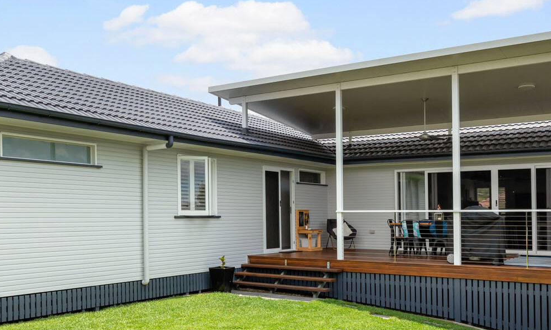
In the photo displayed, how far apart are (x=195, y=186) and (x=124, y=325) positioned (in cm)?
416

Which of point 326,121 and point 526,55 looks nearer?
point 526,55

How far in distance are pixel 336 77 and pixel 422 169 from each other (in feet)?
16.7

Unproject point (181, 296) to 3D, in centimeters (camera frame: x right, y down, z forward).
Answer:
(-179, 251, 1074)

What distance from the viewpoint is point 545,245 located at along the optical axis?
14.1 meters

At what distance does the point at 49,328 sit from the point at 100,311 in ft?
5.01

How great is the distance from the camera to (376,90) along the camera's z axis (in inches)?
467

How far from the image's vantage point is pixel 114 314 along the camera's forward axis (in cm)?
861

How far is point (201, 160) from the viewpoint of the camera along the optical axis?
11.6 m

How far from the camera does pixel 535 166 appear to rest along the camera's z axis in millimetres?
14088

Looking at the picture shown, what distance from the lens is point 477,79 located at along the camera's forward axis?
37.1 feet

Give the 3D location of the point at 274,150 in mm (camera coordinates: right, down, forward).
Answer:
(-53, -313, 12646)

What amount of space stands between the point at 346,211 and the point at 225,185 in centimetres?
322

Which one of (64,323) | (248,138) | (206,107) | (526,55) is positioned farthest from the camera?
(206,107)

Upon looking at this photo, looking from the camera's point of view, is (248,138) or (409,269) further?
(248,138)

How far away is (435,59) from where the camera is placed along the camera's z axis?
32.7 ft

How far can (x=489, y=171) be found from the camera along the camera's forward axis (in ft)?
47.5

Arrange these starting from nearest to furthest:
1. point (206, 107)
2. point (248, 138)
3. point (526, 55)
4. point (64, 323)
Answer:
1. point (64, 323)
2. point (526, 55)
3. point (248, 138)
4. point (206, 107)

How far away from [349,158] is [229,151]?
14.5 feet

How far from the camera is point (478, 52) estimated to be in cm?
975

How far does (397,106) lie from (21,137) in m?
8.53

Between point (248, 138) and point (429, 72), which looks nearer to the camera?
point (429, 72)

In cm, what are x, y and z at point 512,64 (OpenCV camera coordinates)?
(375, -160, 987)
